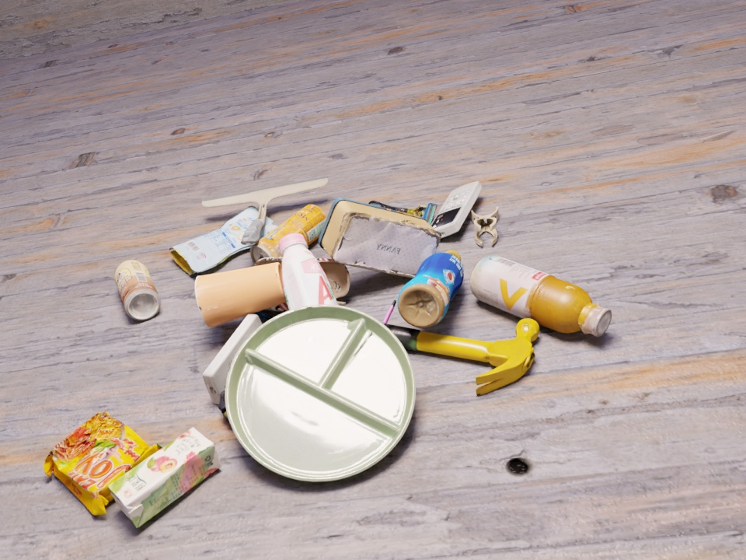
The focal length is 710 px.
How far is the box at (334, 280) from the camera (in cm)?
107.5
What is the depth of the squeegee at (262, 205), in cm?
124.0
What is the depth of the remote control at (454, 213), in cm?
120.0
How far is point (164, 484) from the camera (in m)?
0.815
